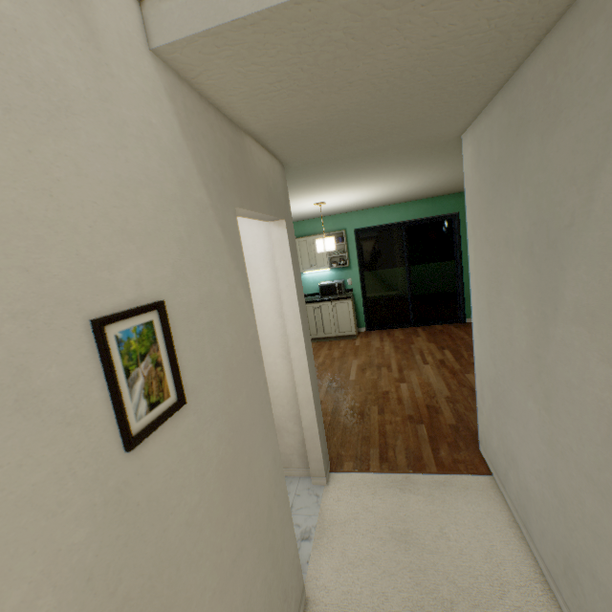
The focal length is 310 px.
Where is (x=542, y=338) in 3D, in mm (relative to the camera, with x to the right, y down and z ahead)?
(1067, 149, 1380)

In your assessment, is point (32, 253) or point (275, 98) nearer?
point (32, 253)

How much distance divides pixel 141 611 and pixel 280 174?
84.9 inches

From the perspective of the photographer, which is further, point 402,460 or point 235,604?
point 402,460

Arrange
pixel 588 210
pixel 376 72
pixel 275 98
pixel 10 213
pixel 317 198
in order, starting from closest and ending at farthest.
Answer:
pixel 10 213, pixel 588 210, pixel 376 72, pixel 275 98, pixel 317 198

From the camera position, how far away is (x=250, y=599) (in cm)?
111

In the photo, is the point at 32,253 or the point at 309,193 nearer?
the point at 32,253

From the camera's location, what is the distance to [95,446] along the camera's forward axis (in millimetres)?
599

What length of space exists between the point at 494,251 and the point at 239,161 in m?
1.53

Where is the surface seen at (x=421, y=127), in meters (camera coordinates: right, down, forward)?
(0.71, -1.10, 1.89)

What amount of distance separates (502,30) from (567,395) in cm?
137

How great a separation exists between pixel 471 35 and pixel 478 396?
2.33 meters

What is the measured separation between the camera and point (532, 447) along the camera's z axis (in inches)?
63.2

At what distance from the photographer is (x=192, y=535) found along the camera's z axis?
85 centimetres

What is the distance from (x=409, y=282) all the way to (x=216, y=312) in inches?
224

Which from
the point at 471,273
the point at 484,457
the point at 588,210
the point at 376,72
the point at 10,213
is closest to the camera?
the point at 10,213

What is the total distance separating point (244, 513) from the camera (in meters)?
1.14

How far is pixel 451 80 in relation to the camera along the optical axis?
4.43 feet

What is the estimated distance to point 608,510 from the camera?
1.06m

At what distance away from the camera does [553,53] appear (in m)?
1.09

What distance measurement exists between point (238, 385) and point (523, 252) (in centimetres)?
145

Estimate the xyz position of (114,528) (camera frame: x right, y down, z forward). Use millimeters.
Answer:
(-389, 451, 620)

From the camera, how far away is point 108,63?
0.74 meters
